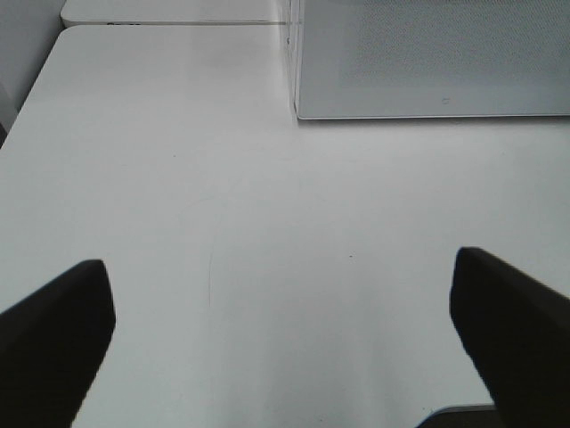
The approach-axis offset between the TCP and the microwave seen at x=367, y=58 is 36.7 centimeters.
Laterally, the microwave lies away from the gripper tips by 9.1 centimeters to the right.
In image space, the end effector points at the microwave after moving up.
